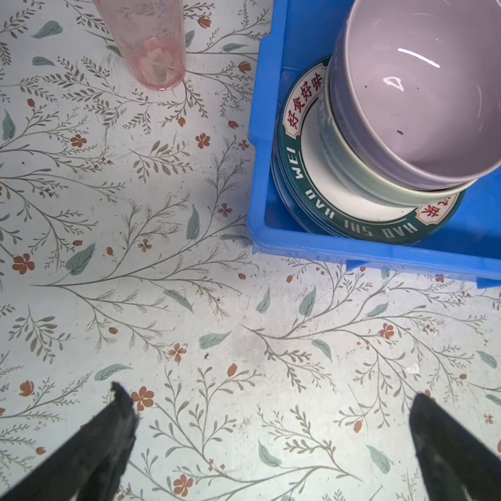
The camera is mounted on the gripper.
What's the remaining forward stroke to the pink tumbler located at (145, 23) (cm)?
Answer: 23.4
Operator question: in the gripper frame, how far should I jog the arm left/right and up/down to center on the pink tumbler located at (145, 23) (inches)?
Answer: left by 4.0, up by 5.6
